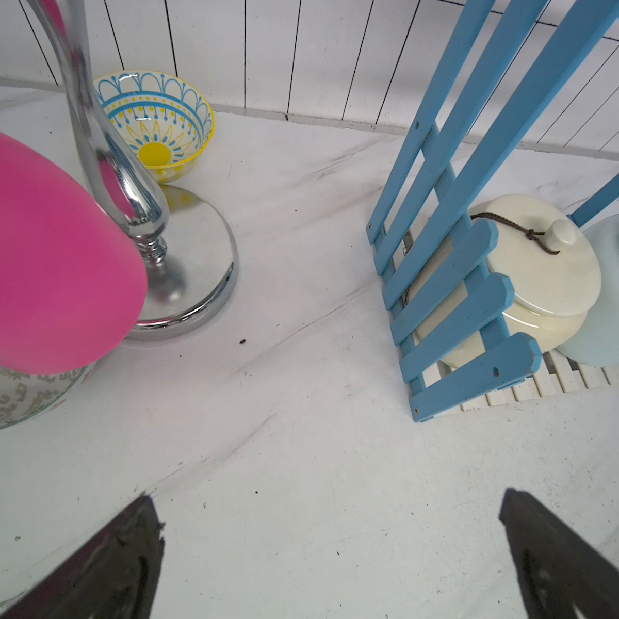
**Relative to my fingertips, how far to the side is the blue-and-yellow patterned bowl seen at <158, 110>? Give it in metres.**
Close to 0.17 m to the left.

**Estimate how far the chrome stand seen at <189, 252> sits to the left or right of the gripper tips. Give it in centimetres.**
12 cm to the left or so.

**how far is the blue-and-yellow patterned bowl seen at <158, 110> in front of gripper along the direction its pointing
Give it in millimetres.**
The blue-and-yellow patterned bowl seen at <158, 110>: 349 mm.

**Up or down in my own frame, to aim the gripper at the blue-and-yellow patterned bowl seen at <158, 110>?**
Shift up.

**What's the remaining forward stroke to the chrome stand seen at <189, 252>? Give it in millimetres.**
240 mm or so.

